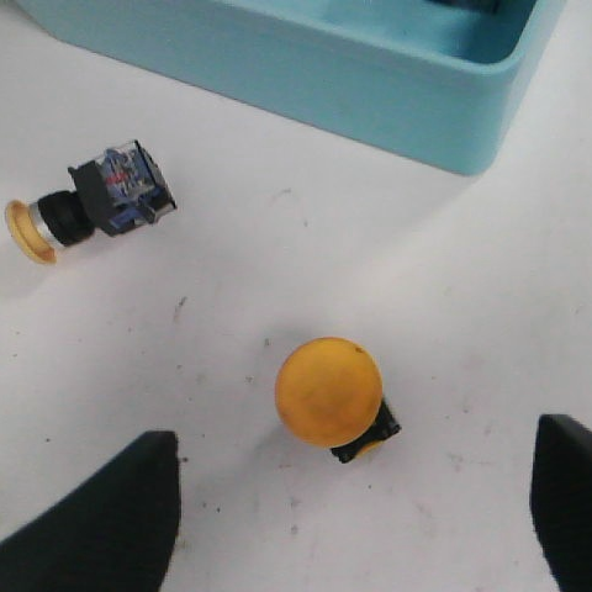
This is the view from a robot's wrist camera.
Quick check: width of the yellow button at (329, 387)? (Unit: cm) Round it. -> 4 cm
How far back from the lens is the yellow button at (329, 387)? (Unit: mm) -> 222 mm
